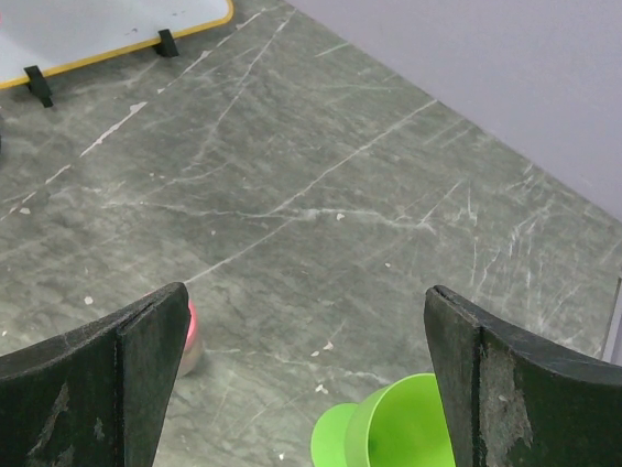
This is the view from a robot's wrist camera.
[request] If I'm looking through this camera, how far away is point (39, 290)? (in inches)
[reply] 15.4 inches
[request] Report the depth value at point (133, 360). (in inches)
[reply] 4.1 inches
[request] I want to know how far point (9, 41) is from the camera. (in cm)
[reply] 44.4 centimeters
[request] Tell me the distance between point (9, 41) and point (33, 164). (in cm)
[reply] 12.6 centimeters
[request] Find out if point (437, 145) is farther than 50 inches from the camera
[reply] No
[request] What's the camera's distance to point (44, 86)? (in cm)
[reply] 45.3 centimeters
